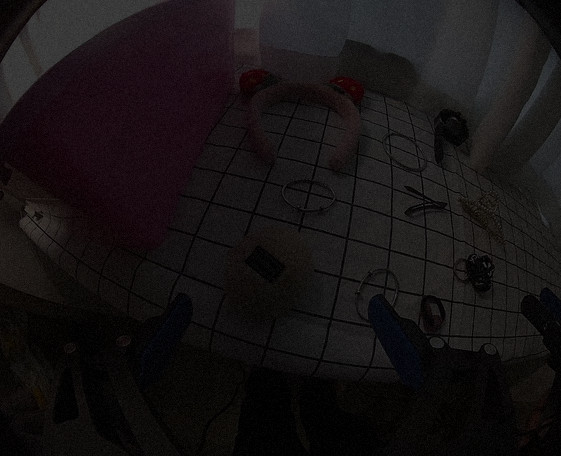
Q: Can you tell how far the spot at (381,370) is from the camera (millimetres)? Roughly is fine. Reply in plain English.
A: Its depth is about 157 mm.
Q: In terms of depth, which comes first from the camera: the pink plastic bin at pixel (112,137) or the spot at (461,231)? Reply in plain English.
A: The nearer one is the pink plastic bin at pixel (112,137).
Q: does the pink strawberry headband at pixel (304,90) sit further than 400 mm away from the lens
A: No.
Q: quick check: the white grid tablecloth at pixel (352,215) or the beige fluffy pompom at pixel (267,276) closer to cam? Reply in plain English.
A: It looks like the beige fluffy pompom is nearer.
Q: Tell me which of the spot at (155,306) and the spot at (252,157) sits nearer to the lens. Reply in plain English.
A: Closer: the spot at (155,306)
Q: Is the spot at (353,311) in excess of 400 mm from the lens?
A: No.
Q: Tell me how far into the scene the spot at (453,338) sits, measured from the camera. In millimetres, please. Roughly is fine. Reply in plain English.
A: Maybe 163 mm.
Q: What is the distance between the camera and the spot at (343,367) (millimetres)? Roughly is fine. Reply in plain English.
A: Looks like 159 mm.
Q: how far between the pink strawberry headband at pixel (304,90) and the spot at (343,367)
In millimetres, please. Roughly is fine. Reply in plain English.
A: It comes to 345 mm.
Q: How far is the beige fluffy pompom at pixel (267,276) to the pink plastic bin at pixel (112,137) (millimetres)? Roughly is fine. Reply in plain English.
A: It comes to 138 mm.
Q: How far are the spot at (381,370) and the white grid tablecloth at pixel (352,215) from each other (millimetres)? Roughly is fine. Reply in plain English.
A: Straight line: 158 mm.
